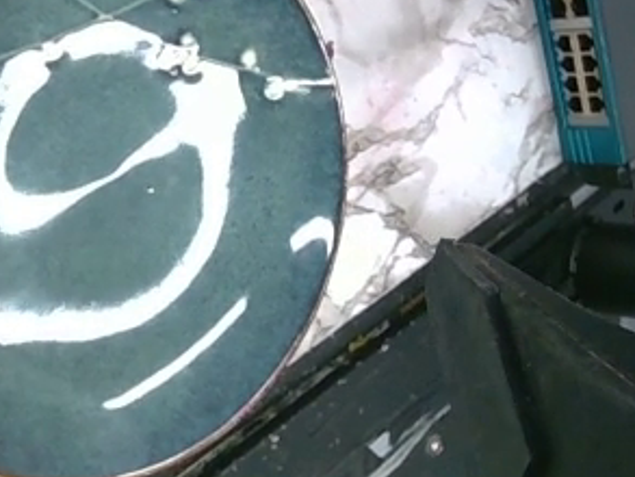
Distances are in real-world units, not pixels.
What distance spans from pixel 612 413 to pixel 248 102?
0.883ft

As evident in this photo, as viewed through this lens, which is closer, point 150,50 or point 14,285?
point 14,285

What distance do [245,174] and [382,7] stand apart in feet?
0.528

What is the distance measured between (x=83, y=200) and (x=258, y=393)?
106 mm

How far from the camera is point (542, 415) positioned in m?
0.109

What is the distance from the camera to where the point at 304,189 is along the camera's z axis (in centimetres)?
36.0

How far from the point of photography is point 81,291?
0.305 meters

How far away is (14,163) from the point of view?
281 mm

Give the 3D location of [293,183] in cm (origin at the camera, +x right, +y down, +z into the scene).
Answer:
(-1.0, -2.4, 35.8)

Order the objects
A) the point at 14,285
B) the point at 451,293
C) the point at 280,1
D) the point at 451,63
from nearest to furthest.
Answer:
the point at 451,293 < the point at 14,285 < the point at 280,1 < the point at 451,63

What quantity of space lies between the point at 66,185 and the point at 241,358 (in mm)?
101

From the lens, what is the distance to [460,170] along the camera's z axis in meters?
0.521

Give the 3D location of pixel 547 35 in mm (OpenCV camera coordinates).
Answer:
(150, -134, 566)

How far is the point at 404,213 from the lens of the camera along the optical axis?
0.489 meters

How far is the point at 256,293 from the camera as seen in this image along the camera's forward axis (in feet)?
1.154

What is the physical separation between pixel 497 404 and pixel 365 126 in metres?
0.342

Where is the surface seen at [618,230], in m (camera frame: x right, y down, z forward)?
(0.198, -0.006, 0.587)

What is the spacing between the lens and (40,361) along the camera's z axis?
0.293 metres

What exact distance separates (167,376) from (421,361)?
220 mm

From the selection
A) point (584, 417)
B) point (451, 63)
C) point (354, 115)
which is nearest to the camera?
point (584, 417)

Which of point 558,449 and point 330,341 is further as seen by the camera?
point 330,341

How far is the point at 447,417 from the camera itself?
533 mm

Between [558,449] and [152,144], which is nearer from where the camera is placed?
[558,449]
